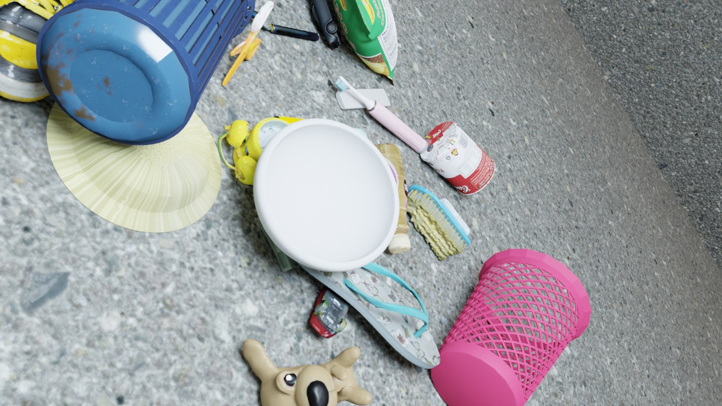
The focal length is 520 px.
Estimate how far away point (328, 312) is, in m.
0.614
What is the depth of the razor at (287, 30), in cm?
79.4
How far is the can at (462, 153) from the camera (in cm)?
95.4
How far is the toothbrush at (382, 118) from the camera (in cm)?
87.3
